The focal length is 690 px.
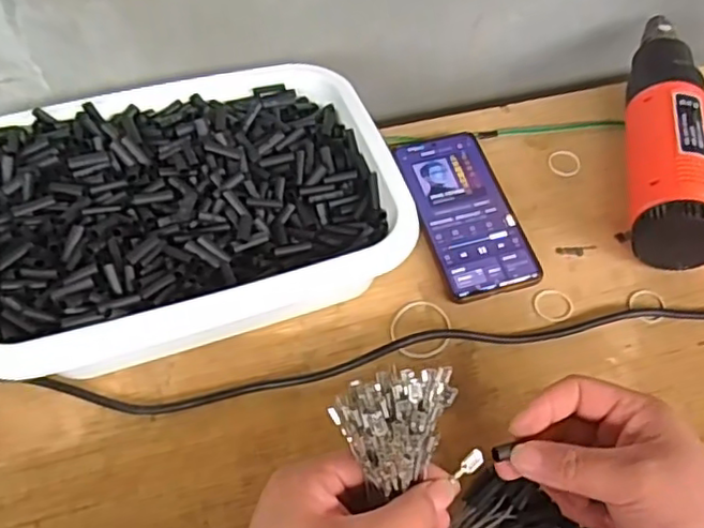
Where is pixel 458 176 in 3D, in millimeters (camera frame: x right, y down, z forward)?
(92, -76, 586)

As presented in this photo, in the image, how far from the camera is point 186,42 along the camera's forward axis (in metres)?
0.603

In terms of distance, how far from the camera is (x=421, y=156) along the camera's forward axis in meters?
0.598

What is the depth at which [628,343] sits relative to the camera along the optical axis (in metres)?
0.491

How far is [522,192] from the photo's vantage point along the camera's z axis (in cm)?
58.4

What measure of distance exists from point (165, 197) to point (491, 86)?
1.231 ft

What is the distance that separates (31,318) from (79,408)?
8.2cm

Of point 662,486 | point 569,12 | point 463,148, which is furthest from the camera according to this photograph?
point 569,12

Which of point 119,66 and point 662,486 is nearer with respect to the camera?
point 662,486

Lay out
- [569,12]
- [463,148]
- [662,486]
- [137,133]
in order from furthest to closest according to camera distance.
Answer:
[569,12] → [463,148] → [137,133] → [662,486]

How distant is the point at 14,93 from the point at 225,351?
11.15 inches

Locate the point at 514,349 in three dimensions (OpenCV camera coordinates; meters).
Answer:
(0.121, 0.064, 0.497)

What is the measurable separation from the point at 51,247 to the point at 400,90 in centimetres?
36.7

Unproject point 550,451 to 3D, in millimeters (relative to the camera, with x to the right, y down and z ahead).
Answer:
(104, 99, 348)

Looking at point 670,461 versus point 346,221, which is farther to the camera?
point 346,221

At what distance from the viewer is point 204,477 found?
1.481 feet

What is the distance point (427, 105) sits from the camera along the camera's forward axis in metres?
0.710

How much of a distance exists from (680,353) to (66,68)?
1.753 ft

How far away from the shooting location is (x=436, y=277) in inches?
20.96

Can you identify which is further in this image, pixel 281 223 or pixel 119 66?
pixel 119 66

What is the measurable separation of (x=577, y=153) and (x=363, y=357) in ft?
0.921

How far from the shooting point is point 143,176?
0.499 metres

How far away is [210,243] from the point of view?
0.474 m
